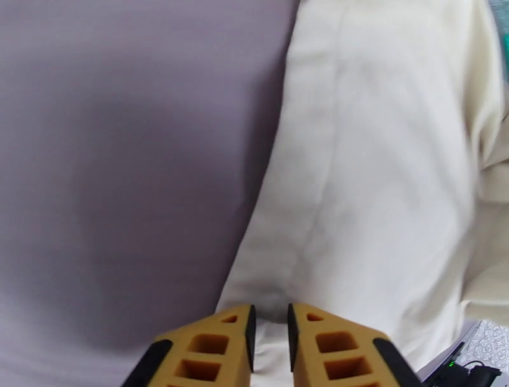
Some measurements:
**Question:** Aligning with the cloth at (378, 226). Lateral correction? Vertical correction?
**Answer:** Right 5.2 cm, up 1.6 cm.

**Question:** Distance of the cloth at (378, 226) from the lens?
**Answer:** 11.5 cm.

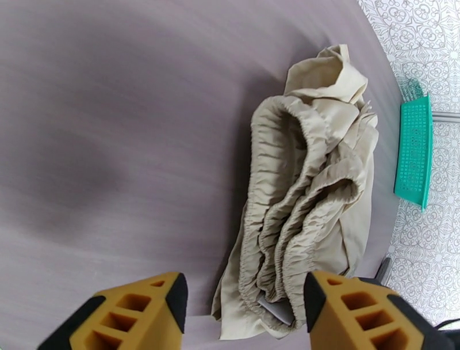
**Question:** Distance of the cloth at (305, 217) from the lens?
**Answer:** 16.7 cm.

